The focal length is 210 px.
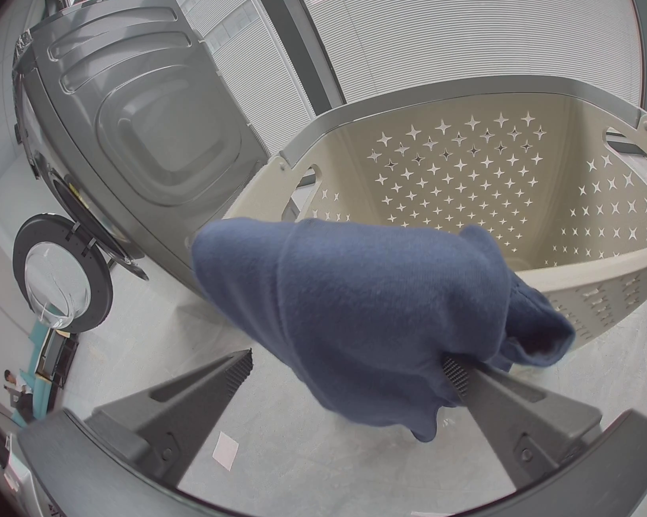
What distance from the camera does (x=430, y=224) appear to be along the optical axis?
33.7 centimetres

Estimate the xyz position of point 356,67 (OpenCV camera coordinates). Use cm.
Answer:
(10.4, -69.0, 56.3)

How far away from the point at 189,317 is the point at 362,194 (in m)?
0.768

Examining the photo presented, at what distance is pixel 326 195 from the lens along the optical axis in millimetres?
253

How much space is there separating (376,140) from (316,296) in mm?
266

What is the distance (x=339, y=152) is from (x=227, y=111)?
13.57 inches

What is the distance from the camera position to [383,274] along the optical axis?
0.184 feet

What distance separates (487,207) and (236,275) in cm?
37.0

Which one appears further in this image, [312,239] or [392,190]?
[392,190]

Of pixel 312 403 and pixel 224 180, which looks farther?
pixel 224 180

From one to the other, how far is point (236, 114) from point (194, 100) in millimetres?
114

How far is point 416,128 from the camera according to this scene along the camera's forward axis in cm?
22.2

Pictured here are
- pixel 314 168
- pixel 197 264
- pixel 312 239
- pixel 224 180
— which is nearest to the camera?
pixel 312 239

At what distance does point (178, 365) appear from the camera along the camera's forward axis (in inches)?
22.31

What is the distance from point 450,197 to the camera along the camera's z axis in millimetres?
283

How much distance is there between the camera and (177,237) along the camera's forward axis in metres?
0.323

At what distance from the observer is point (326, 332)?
65 millimetres

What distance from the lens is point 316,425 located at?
0.320m

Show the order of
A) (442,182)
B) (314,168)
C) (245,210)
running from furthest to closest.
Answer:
(442,182) > (314,168) > (245,210)

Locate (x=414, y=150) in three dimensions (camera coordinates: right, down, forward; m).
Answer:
(0.125, -0.150, 0.245)

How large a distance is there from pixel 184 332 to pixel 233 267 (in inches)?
31.38

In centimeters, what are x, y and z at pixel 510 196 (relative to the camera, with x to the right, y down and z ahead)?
(29.3, -9.6, 23.8)

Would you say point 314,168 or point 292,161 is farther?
point 314,168
